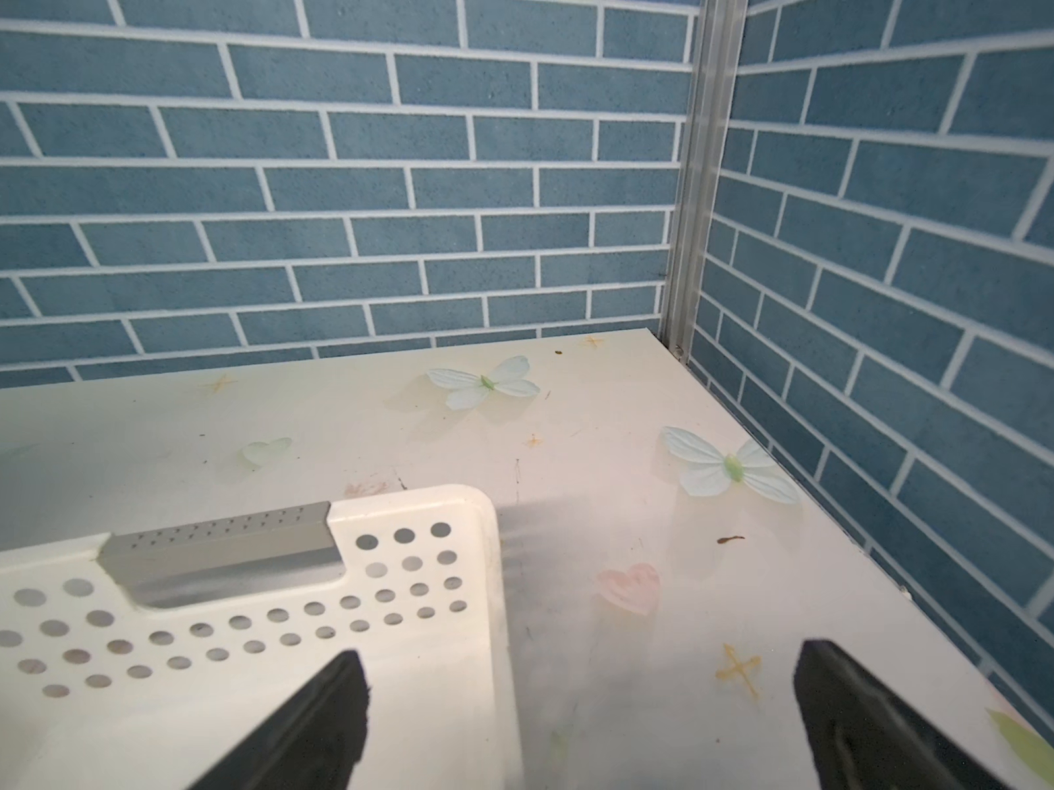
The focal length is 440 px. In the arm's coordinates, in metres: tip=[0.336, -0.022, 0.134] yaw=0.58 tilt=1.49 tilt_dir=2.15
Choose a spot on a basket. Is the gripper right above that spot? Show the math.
Basket: pixel (95, 689)
Spot straight below the gripper: below the picture
Error right in the picture ~ -0.209 m
Error up in the picture ~ 0.050 m
Picture right, in the arm's axes = (cos(yaw), sin(yaw)) = (cos(0.58), sin(0.58)) = (0.836, 0.548)
Picture up, in the arm's axes = (-sin(yaw), cos(yaw)) = (-0.548, 0.836)
Move = error right * picture right + error up * picture up = -0.209 * (0.836, 0.548) + 0.050 * (-0.548, 0.836) = (-0.202, -0.073) m
Goal = tip + move = (0.336, -0.022) + (-0.202, -0.073) = (0.134, -0.095) m
Length of the move = sqrt((-0.202)**2 + (-0.073)**2) = 0.215 m
Lined up (within 0.02 m)? 0.215 >= 0.02, so no
